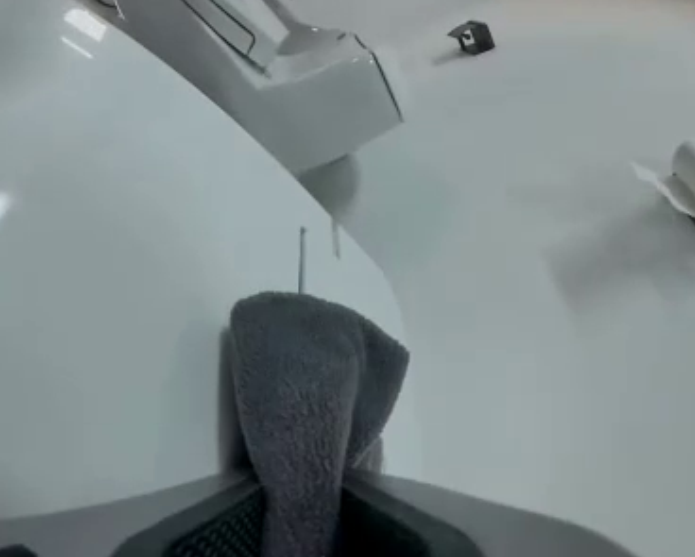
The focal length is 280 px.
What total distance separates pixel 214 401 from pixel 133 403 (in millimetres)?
32

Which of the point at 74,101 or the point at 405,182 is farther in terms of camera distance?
the point at 405,182

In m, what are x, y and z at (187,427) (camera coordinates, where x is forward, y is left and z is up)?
(0.079, 0.054, -0.050)

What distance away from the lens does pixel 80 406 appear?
0.053 meters

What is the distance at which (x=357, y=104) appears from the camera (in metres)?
0.562

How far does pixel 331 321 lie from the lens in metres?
0.111

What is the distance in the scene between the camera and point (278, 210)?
7.50 inches

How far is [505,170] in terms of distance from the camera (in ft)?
1.900

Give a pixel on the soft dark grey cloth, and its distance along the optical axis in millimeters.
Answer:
[303,395], 93 millimeters

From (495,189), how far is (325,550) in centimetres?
63.8

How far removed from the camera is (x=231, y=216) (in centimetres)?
14.5

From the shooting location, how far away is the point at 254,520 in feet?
0.216

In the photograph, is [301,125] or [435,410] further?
[301,125]

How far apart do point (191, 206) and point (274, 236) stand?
0.059 metres

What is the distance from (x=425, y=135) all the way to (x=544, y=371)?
28.13 inches

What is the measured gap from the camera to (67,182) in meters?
0.072

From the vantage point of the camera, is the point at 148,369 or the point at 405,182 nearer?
the point at 148,369

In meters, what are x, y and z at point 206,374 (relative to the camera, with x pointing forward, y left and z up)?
(0.095, 0.053, -0.036)
